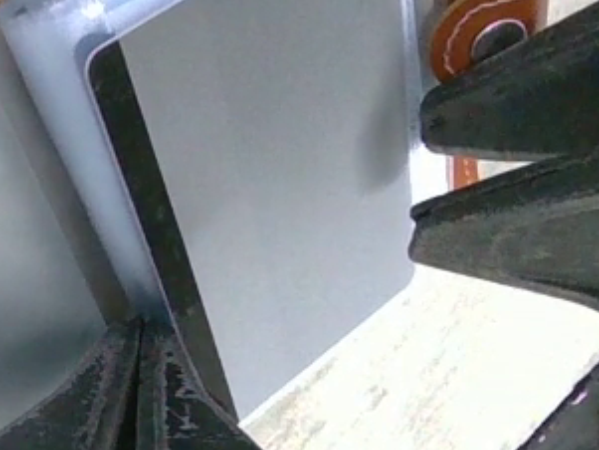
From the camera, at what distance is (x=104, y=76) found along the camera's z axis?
0.107 metres

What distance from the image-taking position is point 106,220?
0.402 ft

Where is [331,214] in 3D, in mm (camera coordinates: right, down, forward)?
(5, -2, 152)

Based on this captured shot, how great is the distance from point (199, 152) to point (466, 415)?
0.178m

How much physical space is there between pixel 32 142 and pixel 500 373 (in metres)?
0.195

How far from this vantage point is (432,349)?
0.777 feet

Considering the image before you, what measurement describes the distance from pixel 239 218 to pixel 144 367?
3.1 cm

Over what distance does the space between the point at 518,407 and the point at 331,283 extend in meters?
0.163

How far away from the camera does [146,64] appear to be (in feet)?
0.365

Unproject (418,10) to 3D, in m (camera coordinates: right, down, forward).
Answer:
(0.019, -0.035, 0.144)

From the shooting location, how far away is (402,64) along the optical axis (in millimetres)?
147

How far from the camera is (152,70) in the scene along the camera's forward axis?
0.367 ft

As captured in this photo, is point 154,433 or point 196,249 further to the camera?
point 196,249

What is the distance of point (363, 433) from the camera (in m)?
0.233

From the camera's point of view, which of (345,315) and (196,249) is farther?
(345,315)

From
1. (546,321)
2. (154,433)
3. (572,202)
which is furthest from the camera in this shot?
(546,321)

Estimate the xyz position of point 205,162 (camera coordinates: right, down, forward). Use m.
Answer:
(-0.014, -0.009, 0.126)

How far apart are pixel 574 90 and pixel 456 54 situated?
0.019m

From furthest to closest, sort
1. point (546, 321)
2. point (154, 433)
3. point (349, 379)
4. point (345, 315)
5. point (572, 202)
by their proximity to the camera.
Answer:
point (546, 321) > point (349, 379) > point (345, 315) > point (572, 202) > point (154, 433)

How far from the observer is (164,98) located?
115mm

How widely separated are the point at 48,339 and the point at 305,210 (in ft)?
0.157

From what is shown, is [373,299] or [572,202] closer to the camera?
[572,202]

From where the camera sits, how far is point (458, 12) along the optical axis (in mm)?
146
